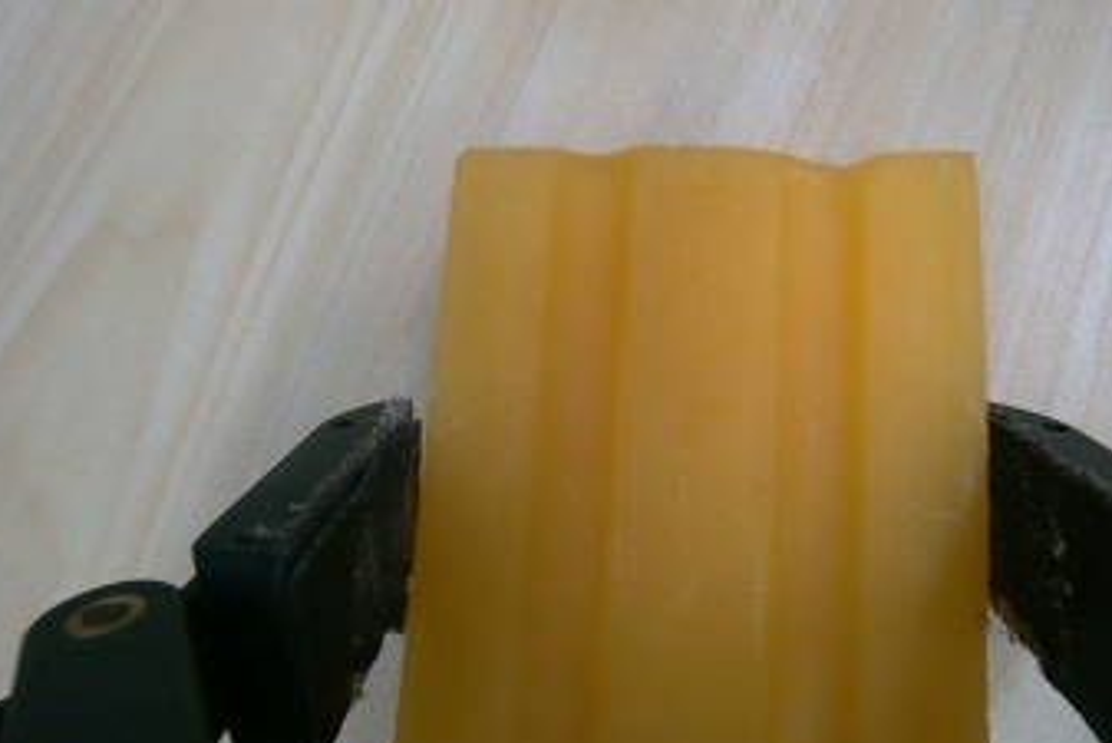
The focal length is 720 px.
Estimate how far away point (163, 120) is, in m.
0.142
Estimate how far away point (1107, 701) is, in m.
0.071
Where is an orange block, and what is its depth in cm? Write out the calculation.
Location: (697, 480)
Edge pixels: (424, 468), (984, 468)
Span in pixels = 984 - 424 = 560 px
True span ≈ 6.4 cm
Distance = focal length × true span / span in pixels = 720 × 6.4 / 560 = 8.2 cm
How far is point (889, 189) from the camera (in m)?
0.085
